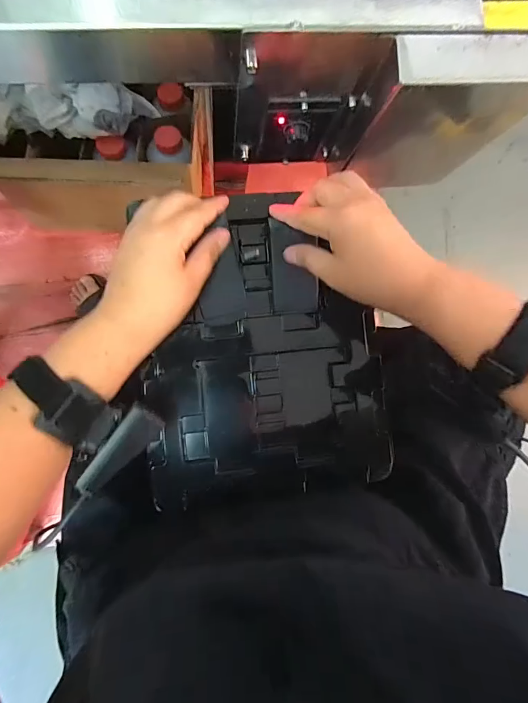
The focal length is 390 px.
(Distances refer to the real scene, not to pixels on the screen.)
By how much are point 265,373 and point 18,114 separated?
2.191 ft

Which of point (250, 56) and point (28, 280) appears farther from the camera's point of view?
point (28, 280)

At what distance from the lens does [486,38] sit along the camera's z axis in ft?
0.826

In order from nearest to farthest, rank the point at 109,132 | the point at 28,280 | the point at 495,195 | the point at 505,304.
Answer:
the point at 505,304
the point at 109,132
the point at 28,280
the point at 495,195

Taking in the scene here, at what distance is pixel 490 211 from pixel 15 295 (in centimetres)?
135.7

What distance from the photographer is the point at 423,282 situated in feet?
0.862

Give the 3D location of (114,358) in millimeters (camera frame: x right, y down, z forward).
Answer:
(-100, 5, 258)

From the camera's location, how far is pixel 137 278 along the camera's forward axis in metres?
0.265

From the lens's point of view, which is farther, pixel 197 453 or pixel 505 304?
pixel 197 453

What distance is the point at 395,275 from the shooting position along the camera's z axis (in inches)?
10.58

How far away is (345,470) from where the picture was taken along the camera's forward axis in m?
0.361

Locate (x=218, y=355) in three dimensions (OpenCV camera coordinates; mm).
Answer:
(-42, 3, 356)

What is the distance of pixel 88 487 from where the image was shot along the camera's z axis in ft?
0.909

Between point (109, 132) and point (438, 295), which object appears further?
point (109, 132)

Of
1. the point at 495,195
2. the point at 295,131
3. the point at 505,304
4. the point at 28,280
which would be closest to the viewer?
the point at 505,304

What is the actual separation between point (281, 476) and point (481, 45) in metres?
0.359

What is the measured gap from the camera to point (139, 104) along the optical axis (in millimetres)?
707

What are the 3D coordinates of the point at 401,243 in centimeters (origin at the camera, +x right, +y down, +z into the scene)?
(9.5, -7.5, 26.5)

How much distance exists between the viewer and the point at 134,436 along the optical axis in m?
0.286

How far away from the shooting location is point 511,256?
119.6cm

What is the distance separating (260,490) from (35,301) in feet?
2.868

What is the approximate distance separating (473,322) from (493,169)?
1.170 meters

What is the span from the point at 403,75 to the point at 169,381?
28.7 cm
